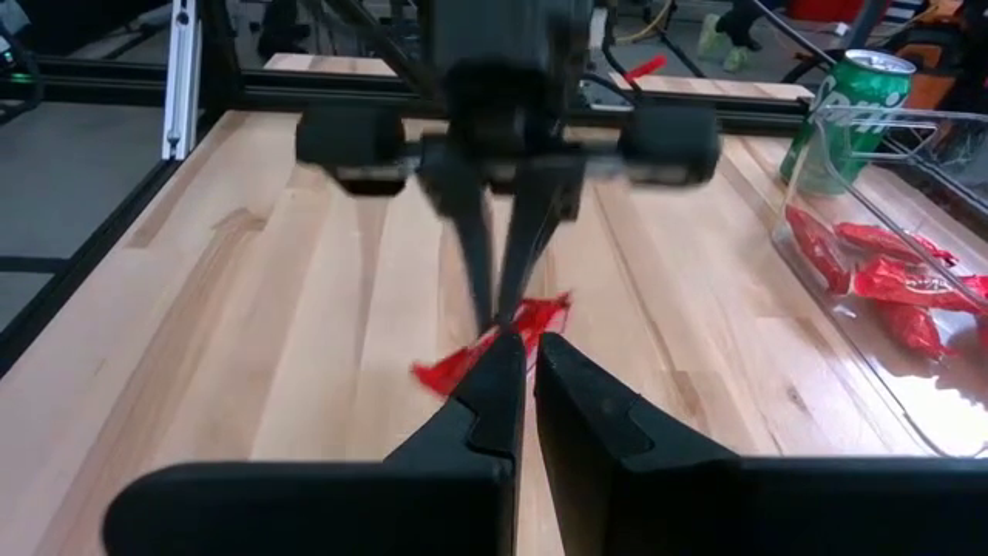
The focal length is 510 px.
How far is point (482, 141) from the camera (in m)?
0.224
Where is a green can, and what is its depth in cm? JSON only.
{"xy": [869, 79], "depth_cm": 41.9}
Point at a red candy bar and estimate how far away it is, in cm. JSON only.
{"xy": [814, 237], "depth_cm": 38.8}
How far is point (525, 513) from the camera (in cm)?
23.4
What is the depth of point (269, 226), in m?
0.388
